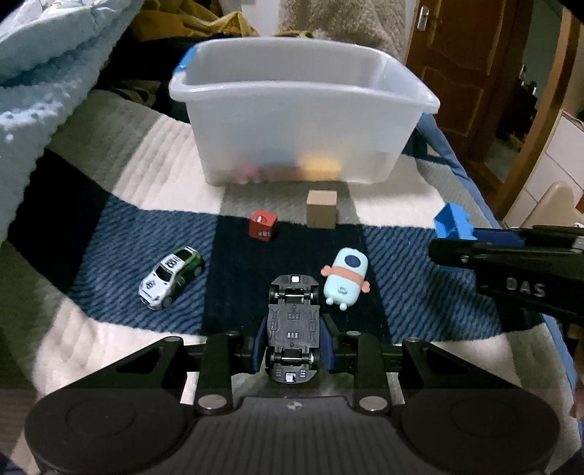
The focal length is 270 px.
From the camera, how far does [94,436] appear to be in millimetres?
38

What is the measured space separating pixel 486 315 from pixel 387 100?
225 mm

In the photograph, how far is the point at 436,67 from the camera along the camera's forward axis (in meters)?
1.172

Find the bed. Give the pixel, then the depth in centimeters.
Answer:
(110, 234), 22.6 centimeters

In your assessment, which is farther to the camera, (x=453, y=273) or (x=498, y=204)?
(x=498, y=204)

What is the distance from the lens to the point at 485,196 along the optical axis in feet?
4.652

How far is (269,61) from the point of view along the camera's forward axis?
0.301 metres

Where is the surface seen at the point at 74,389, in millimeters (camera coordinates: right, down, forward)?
(-60, 36, 50)

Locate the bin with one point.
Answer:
(292,121)

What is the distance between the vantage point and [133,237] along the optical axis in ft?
0.773

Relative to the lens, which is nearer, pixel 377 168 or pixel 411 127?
pixel 411 127

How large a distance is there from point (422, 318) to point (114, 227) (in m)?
0.305

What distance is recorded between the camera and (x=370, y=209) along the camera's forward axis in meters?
0.294

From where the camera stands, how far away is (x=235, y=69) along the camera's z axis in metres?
0.304

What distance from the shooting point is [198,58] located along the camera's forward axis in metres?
0.245

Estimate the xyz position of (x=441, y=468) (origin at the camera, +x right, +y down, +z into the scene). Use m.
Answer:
(0.029, 0.040, 0.034)

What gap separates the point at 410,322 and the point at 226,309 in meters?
0.151

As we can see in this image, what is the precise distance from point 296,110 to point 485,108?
2.006 meters

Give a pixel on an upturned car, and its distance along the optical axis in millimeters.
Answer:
(294, 329), 141 millimeters

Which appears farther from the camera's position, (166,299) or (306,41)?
(306,41)
